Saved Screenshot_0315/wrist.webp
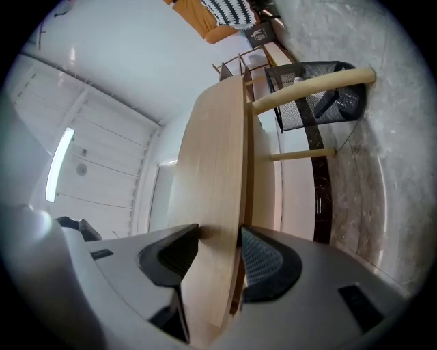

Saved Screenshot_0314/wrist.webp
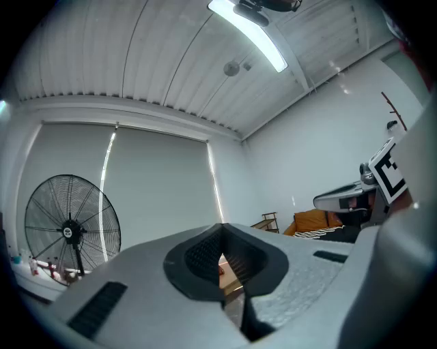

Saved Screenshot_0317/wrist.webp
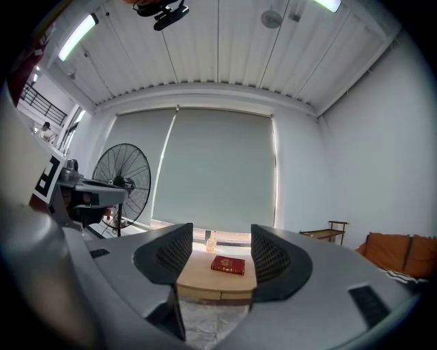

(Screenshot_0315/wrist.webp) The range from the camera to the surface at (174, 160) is 1.74 m.
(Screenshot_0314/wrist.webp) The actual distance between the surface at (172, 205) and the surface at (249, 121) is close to 2.45 m.
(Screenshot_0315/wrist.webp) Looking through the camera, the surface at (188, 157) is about 0.14 m away.
